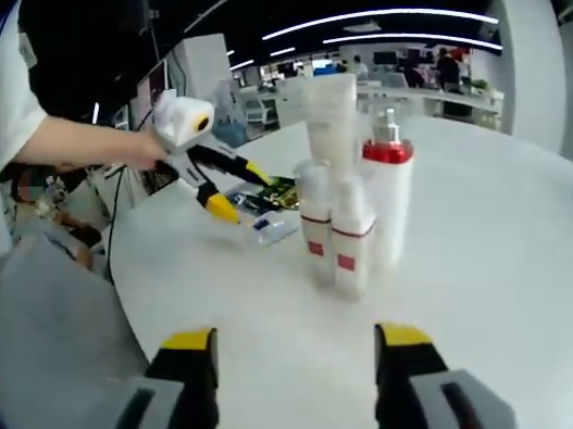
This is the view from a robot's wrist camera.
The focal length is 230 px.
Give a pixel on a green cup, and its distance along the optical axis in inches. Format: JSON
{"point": null, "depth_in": null}

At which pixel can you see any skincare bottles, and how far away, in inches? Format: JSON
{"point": [347, 223], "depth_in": 6.0}

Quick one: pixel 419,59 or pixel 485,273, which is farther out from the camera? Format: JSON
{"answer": "pixel 419,59"}

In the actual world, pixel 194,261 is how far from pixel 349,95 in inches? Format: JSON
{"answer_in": 10.6}

